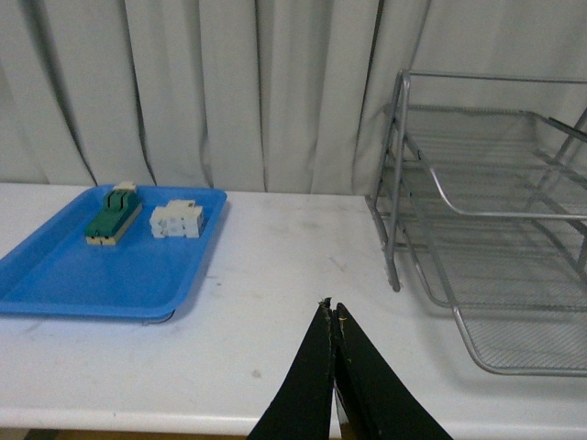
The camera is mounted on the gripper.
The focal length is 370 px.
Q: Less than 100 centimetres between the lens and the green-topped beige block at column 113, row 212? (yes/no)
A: Yes
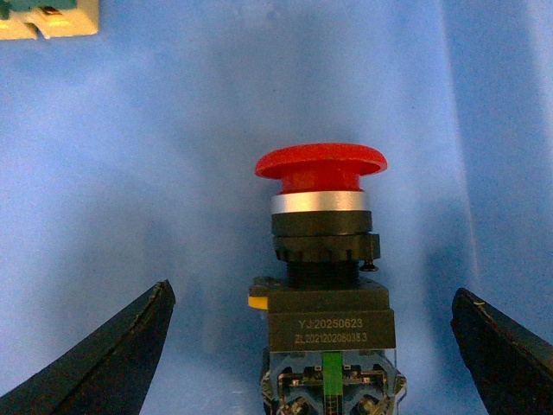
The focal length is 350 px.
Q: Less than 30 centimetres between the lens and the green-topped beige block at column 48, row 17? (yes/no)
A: Yes
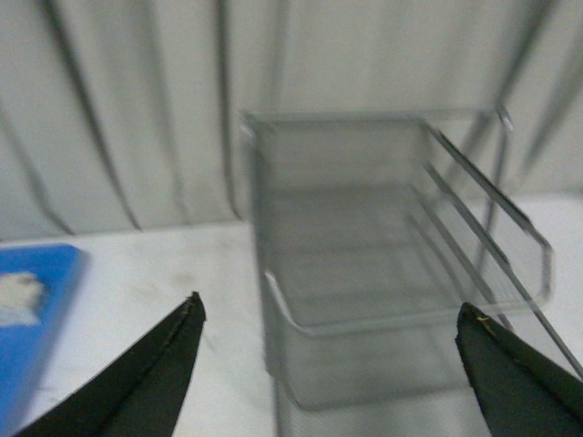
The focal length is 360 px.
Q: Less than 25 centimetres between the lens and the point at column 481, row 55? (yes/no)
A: No
